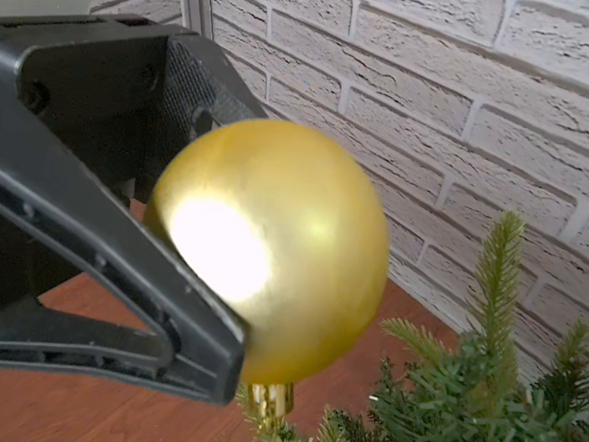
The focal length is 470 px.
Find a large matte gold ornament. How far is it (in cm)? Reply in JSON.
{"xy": [281, 248], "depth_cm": 9.4}
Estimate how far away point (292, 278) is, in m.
0.094
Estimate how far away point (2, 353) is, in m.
0.115
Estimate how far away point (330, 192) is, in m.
0.099
